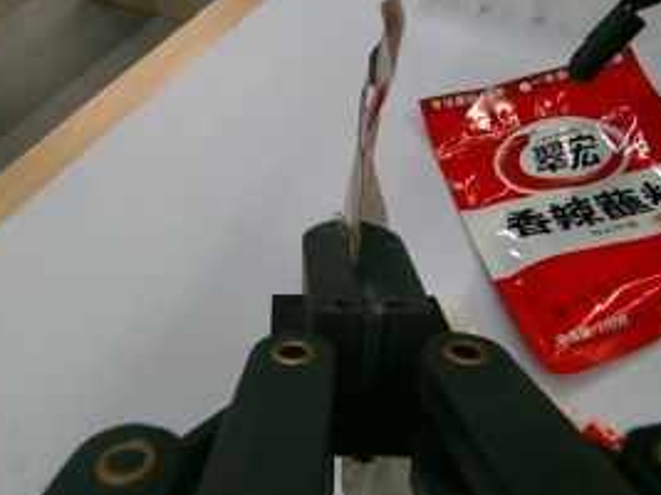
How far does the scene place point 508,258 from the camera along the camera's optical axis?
328 mm

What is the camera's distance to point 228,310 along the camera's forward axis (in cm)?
34.1

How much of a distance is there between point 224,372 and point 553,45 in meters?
0.369

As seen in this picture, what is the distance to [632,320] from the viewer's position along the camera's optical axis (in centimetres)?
28.5

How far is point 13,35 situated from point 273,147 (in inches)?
75.56

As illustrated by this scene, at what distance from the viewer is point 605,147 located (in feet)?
1.220

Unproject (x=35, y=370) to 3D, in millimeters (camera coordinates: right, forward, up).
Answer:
(-190, 334, -79)

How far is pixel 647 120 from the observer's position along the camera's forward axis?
0.376 m

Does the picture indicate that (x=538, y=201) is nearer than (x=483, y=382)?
No

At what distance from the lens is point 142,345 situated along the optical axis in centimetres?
33.4

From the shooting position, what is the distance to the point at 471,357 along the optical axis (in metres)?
0.075

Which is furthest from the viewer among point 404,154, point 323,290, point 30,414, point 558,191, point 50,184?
point 50,184

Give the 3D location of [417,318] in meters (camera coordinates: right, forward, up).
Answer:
(0.013, 0.083, -0.011)

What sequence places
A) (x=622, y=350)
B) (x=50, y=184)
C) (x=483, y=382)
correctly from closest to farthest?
(x=483, y=382) → (x=622, y=350) → (x=50, y=184)

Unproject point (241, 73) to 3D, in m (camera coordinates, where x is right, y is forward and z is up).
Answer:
(-0.083, 0.491, 0.162)

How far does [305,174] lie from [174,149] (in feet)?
0.396

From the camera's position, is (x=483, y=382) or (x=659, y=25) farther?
(x=659, y=25)

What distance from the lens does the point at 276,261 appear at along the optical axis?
1.179 feet

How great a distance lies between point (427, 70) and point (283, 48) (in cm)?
14.1

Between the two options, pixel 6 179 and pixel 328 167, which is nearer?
pixel 328 167

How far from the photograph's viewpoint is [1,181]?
0.474m

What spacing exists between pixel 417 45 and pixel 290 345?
1.483 ft

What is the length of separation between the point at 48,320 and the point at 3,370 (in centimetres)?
4.1
